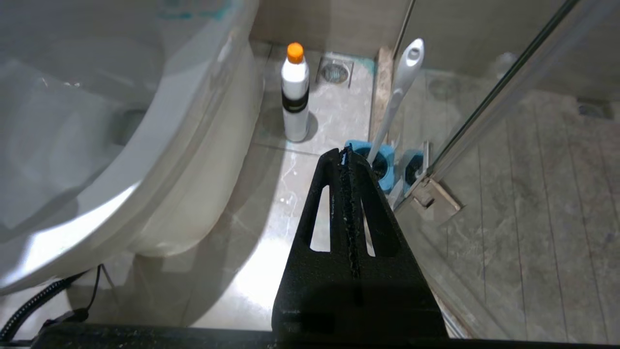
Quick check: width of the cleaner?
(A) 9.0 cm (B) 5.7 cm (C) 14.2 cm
B
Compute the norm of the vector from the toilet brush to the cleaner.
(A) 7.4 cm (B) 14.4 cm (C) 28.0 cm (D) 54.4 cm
C
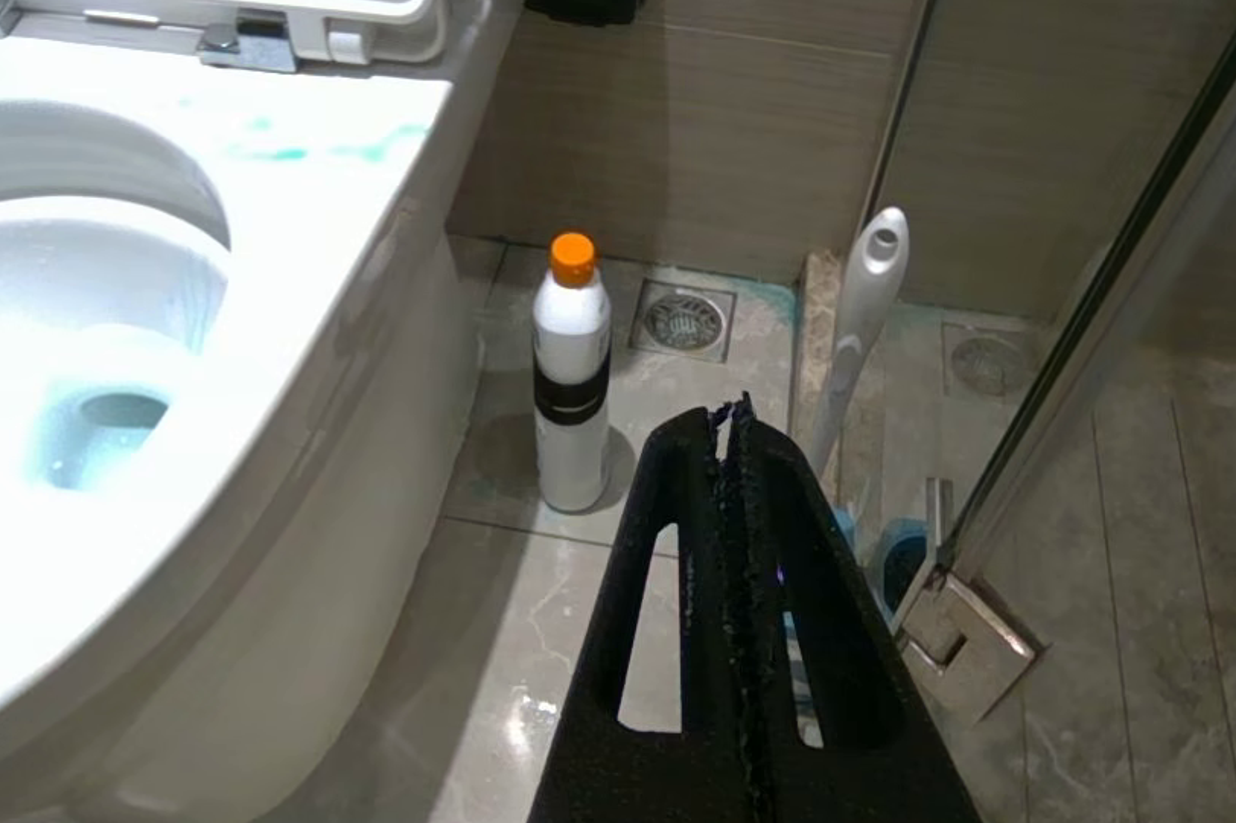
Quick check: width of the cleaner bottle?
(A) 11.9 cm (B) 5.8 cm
B
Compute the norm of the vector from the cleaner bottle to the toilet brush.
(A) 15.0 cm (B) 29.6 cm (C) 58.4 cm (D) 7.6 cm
B
